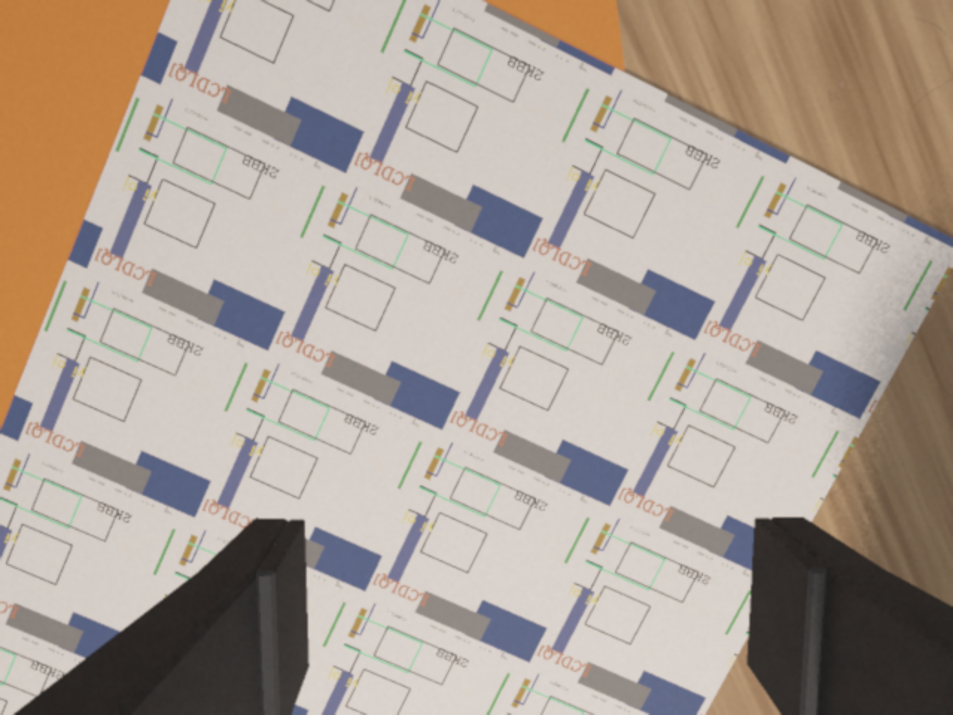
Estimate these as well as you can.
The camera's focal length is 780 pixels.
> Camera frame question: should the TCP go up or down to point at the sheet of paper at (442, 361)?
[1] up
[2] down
[1]
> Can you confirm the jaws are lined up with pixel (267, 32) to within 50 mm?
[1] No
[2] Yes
[1]
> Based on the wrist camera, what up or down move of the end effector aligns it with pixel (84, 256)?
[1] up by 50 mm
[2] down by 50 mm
[1]
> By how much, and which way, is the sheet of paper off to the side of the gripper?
Left by 16 mm
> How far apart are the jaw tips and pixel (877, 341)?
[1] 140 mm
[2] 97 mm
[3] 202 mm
[1]
